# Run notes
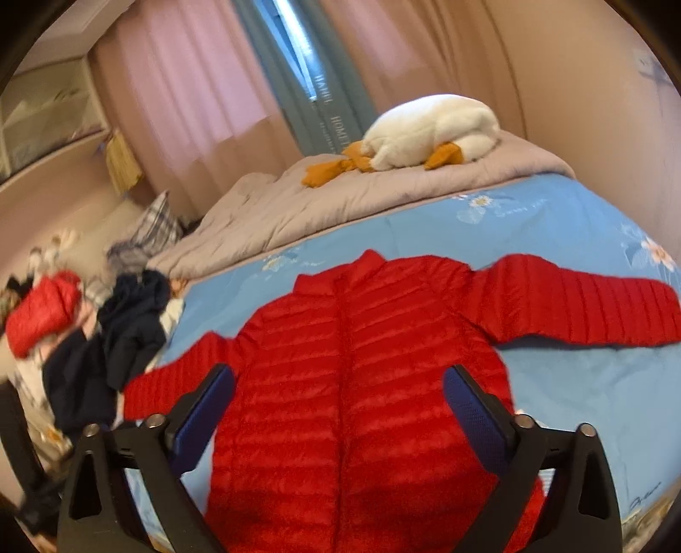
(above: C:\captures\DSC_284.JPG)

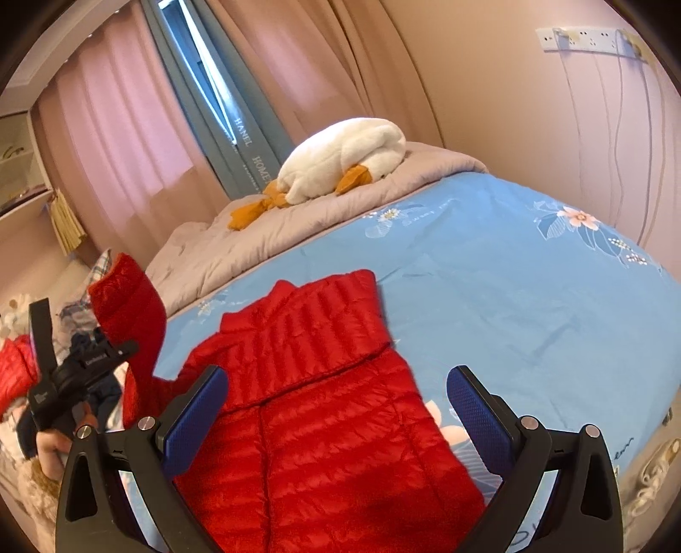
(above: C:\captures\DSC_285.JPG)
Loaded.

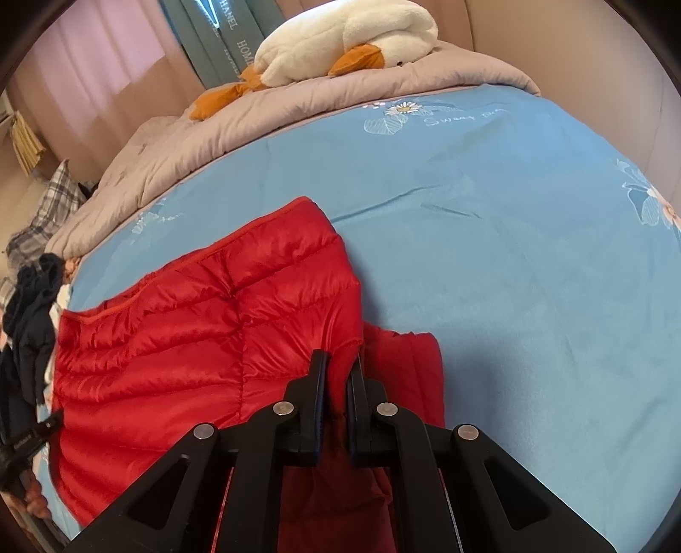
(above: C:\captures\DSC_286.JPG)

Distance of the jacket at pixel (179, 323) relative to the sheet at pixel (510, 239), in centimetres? 26.6 cm
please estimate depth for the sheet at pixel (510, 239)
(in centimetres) 18.3 cm
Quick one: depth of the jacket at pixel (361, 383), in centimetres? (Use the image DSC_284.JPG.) 31.8 cm
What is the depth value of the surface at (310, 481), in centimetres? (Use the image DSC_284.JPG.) 23.0 cm
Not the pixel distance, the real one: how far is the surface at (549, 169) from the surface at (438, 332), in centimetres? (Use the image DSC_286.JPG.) 25.7 cm
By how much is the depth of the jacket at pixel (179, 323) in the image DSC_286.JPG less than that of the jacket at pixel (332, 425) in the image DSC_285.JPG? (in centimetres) 11.3 cm
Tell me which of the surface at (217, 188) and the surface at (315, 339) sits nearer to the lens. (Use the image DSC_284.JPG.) The surface at (315, 339)
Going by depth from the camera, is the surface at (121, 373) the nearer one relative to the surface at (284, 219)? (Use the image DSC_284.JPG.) Yes
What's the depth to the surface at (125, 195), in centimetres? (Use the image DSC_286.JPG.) 48.9 cm
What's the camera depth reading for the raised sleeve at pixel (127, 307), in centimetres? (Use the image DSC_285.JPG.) 25.6 cm
